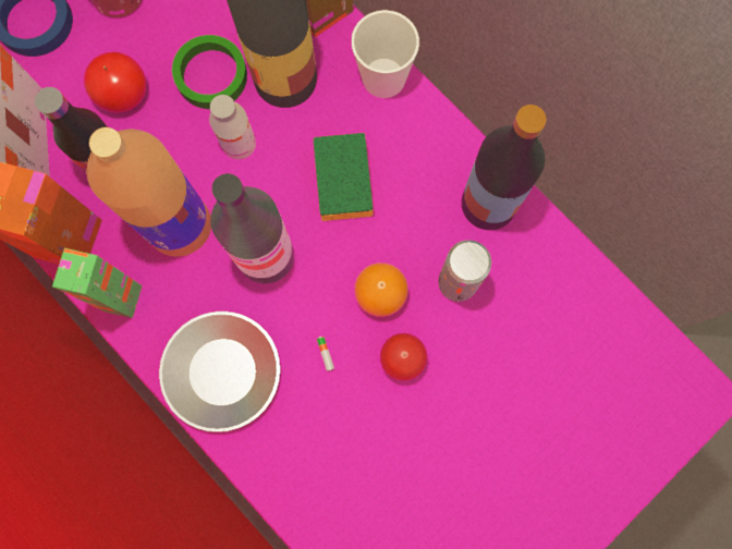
- the sponge at (342, 177) z distance from camera (cm): 109
- the box at (97, 283) depth (cm): 93
- pixel (371, 29) camera distance (cm): 108
- pixel (525, 169) distance from viewpoint (cm): 90
- depth to the bottle at (147, 190) (cm): 86
- pixel (370, 84) distance from viewpoint (cm): 110
- pixel (430, 533) depth value (cm): 103
